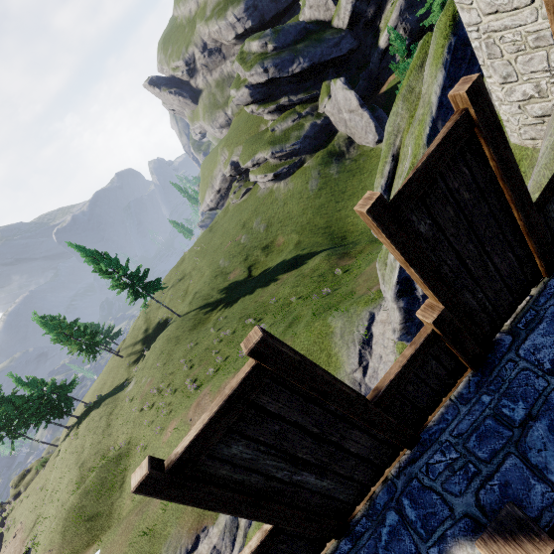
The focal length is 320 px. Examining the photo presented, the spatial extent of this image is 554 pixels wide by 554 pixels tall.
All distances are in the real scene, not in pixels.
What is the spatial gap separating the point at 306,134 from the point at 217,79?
37.1 metres

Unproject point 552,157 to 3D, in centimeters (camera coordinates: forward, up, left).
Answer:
(546, 218, -500)

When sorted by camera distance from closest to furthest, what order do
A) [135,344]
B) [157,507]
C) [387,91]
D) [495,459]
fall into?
[495,459]
[157,507]
[387,91]
[135,344]

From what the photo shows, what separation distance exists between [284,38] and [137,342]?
4963 centimetres

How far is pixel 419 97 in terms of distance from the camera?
10084 mm

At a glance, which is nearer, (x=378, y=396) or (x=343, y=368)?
(x=378, y=396)

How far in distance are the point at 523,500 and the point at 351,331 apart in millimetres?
14675

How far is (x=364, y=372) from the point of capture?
50.4ft

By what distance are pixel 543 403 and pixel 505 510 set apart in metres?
0.82

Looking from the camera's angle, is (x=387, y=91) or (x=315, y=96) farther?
(x=315, y=96)

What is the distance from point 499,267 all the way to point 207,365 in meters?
28.8

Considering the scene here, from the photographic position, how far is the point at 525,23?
508cm

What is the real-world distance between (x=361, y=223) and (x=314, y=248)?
5.78 m

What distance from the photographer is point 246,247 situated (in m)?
44.8

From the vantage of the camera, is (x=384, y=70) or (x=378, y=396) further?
(x=384, y=70)

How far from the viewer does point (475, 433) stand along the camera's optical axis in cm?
261

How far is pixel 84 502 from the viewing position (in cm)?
2676

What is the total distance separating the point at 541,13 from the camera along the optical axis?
4.81 meters

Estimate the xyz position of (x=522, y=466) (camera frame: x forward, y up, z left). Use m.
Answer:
(2.30, -1.38, -1.80)

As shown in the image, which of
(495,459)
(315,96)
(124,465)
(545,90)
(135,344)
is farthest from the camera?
(135,344)

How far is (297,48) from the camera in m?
40.1

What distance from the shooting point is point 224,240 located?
5079cm

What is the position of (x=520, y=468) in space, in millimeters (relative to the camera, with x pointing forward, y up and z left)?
(2297, -1390, -1782)
